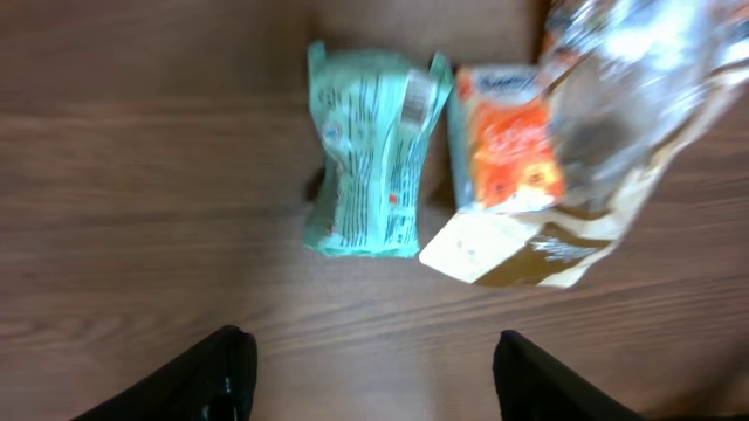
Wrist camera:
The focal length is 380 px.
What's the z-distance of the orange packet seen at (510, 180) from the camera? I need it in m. 0.185 m
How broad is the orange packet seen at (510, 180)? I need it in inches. 1.8 in
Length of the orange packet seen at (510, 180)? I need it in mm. 75 mm
